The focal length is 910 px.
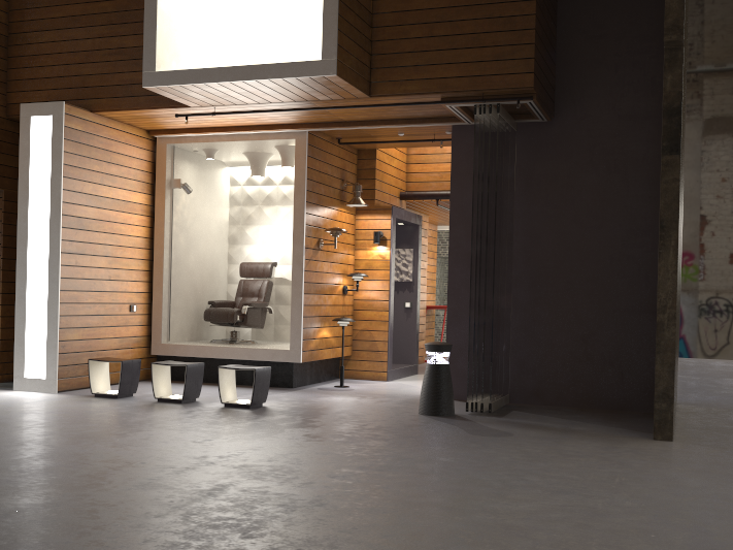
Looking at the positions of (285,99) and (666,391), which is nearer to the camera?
(666,391)

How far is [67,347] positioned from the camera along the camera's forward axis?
31.9 feet

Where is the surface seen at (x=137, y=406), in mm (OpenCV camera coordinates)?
(-2200, 1258, 8700)

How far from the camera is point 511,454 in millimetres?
6570

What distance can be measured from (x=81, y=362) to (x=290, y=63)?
4122mm

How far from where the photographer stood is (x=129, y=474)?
17.9 ft

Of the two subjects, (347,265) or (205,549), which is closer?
(205,549)

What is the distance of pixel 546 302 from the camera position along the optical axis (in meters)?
9.79

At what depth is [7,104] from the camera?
1048 cm

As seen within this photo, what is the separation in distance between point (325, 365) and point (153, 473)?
20.6 ft

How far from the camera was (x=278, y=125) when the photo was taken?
10.5 metres

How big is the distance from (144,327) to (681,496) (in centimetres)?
743

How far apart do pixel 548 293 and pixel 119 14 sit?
18.2ft

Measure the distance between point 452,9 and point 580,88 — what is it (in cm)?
182

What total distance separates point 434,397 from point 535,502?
11.8 feet

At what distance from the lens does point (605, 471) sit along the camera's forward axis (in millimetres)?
6031

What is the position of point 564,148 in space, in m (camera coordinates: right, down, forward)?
(2.10, -1.34, 9.77)

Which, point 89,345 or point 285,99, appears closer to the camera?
point 285,99

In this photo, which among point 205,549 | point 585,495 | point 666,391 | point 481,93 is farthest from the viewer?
point 481,93

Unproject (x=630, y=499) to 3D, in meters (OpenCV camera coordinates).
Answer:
(1.49, 1.27, 5.16)

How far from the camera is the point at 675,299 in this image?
24.5 ft

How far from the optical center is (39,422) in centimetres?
744

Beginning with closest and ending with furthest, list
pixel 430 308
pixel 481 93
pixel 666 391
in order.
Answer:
pixel 666 391 < pixel 481 93 < pixel 430 308
